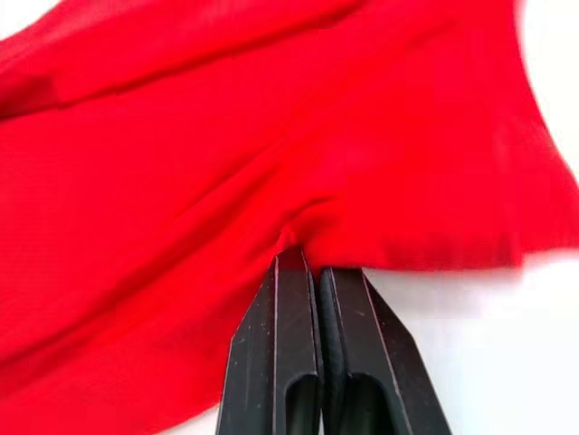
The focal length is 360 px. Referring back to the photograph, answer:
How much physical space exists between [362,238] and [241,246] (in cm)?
3.5

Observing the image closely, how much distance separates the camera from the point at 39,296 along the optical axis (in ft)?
0.399

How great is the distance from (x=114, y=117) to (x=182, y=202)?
5.3cm

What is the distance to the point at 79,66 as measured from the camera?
14.2cm

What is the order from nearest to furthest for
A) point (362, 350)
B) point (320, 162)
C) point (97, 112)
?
point (362, 350) → point (320, 162) → point (97, 112)

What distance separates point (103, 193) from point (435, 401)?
0.402 ft

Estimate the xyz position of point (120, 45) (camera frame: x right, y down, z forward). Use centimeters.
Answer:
(-6.7, -6.7, 13.9)

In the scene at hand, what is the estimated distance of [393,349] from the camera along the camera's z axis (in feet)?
0.199

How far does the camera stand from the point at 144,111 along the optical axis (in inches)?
5.19

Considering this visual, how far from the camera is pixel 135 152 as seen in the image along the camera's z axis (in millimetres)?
129

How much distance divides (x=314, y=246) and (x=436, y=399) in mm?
37

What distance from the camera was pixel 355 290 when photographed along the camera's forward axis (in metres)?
0.070

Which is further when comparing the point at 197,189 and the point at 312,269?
the point at 197,189

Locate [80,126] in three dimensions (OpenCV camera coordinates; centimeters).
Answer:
(-8.4, -3.6, 14.1)

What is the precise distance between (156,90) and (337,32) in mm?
70

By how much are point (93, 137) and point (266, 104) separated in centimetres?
7.4

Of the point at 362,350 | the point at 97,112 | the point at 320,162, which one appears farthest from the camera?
the point at 97,112

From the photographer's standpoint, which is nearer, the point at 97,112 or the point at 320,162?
the point at 320,162

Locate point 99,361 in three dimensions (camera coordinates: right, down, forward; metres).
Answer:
(-0.059, 0.045, 0.109)

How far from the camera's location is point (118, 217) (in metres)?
0.123

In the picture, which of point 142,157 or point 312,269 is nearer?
point 312,269

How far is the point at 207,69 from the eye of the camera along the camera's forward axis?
12.7cm

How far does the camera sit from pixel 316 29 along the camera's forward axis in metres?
0.117
